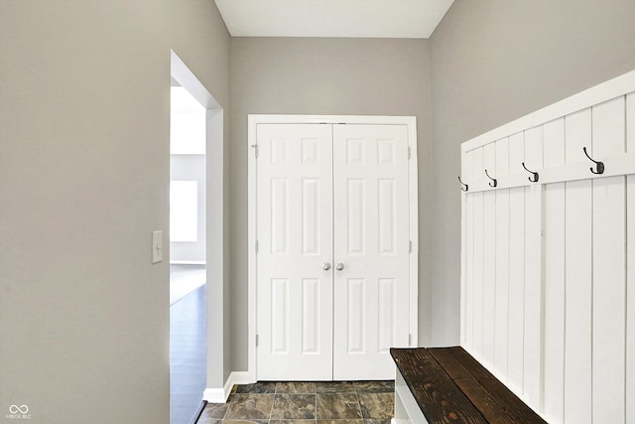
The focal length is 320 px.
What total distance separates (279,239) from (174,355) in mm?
1670

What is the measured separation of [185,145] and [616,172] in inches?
244

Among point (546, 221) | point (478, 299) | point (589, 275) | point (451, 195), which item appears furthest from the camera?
point (451, 195)

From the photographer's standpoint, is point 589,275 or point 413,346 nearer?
point 589,275

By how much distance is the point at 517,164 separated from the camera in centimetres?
138

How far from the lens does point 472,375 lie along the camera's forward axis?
1.51 metres

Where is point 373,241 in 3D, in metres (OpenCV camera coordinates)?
(0.44, 0.23, 2.49)

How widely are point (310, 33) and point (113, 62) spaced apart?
1.78 m

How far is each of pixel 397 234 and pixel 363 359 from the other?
1.01 meters

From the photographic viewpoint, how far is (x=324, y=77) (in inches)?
97.9

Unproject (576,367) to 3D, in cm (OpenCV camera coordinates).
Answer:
(86, 52, 106)

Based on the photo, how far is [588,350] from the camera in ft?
3.32

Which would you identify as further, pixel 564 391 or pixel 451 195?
pixel 451 195

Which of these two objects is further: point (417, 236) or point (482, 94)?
point (417, 236)

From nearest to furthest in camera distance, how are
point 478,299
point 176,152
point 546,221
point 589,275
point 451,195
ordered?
point 589,275, point 546,221, point 478,299, point 451,195, point 176,152

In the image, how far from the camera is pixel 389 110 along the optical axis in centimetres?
250

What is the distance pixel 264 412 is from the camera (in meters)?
2.10

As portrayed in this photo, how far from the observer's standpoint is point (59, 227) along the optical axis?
0.79m

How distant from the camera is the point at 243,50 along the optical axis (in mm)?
2479

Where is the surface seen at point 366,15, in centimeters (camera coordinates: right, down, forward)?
(34, -137, 222)

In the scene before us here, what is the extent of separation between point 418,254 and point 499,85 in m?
1.34

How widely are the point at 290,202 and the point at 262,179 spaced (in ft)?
0.91

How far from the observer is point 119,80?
1.04 m
